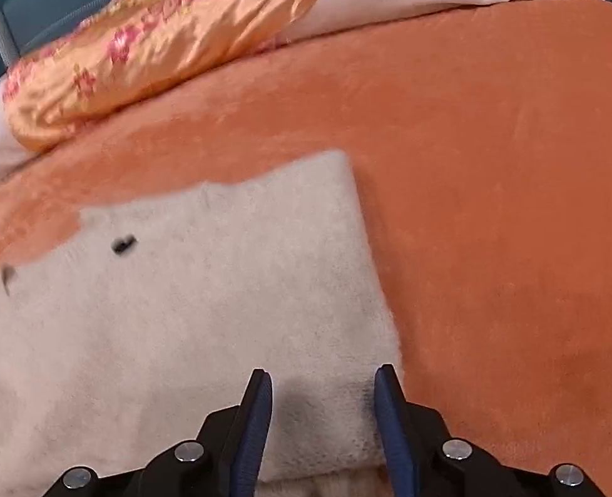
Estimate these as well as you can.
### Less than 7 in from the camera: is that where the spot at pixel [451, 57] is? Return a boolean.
False

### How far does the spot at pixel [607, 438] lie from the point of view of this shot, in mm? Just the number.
93

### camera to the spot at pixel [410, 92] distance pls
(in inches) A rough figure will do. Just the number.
13

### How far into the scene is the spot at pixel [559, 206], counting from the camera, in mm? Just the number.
178

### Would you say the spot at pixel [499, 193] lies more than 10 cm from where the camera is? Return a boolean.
True

